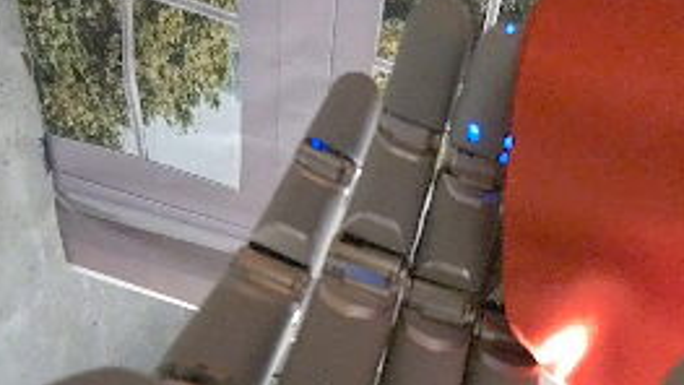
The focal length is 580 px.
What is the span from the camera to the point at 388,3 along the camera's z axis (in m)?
0.669

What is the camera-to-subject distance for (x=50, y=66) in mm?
831

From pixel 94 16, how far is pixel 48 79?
0.357 ft

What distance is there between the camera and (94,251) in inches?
37.69

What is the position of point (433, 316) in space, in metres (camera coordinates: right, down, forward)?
(0.017, 0.022, 0.109)

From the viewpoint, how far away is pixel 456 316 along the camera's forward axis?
10.9 cm

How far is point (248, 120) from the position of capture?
78.1 cm

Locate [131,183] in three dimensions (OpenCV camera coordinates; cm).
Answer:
(-26.5, -0.1, 87.7)

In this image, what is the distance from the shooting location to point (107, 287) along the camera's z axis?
1246 millimetres

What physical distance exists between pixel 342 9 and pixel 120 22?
0.846 feet

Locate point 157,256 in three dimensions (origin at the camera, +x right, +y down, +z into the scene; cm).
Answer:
(-25.3, 9.3, 92.2)

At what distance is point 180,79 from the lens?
78.5 cm

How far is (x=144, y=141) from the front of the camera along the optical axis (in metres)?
0.841

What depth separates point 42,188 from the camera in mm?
1029
